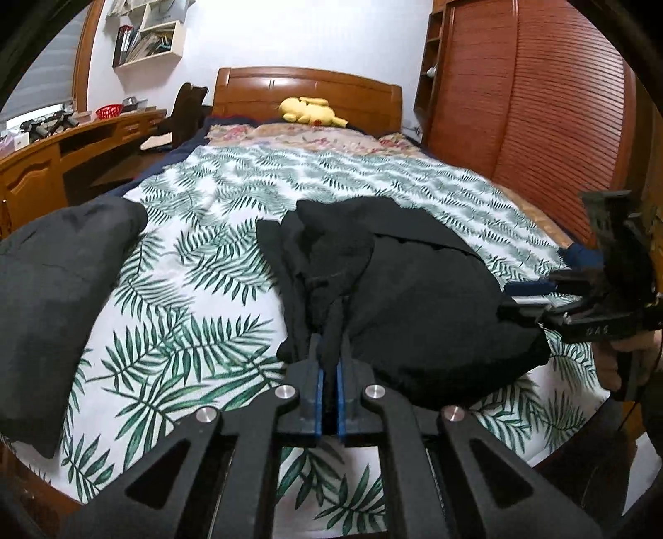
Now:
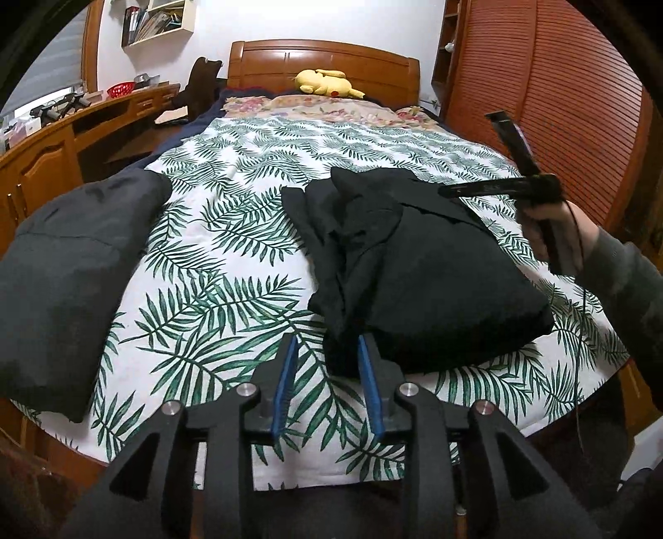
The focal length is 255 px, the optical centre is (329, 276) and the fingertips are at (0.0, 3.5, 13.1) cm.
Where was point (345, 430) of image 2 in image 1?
[321, 488]
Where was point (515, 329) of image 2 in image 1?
[507, 359]
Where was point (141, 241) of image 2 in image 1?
[112, 274]
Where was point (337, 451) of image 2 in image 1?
[314, 508]
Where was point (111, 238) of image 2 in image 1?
[82, 268]
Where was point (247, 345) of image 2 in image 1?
[212, 394]
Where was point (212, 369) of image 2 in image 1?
[176, 419]
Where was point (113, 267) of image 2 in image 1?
[82, 299]
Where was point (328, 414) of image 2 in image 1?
[302, 472]
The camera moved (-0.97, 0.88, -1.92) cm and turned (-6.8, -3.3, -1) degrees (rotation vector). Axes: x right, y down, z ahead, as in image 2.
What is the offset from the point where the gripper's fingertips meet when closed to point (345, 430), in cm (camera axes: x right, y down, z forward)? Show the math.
In image 1: (321, 488)
Lens distortion: too large to triangulate
Depth by eye ≈ 13.9 cm
Right of the camera ≈ 1.0 cm
Down from the camera ≈ 9.6 cm
From the fingertips = (right, down, depth) - fingertips = (1.0, 9.6, 13.9) - (0.0, 3.5, 13.1) = (1.0, 6.1, 0.8) cm
Would closing now pinch that exact spot? no
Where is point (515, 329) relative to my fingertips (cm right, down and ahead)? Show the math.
In image 1: (507, 359)
Lens distortion: too large to triangulate
Depth by eye ≈ 16.1 cm
Right of the camera ≈ 14.9 cm
Down from the camera ≈ 4.2 cm
From the fingertips = (right, down, depth) - fingertips = (14.9, 4.2, 16.1) - (0.0, 3.5, 13.1) = (14.9, 0.7, 3.0) cm
Would closing now pinch that exact spot? no
